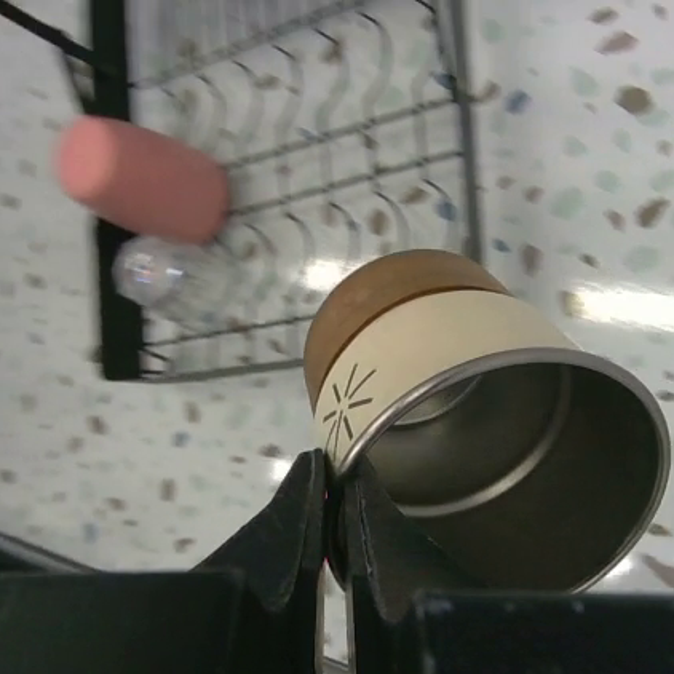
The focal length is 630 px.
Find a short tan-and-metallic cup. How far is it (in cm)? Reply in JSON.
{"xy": [511, 440], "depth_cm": 17.9}
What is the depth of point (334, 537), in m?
0.126
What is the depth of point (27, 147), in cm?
61.3
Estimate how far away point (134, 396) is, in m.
0.550
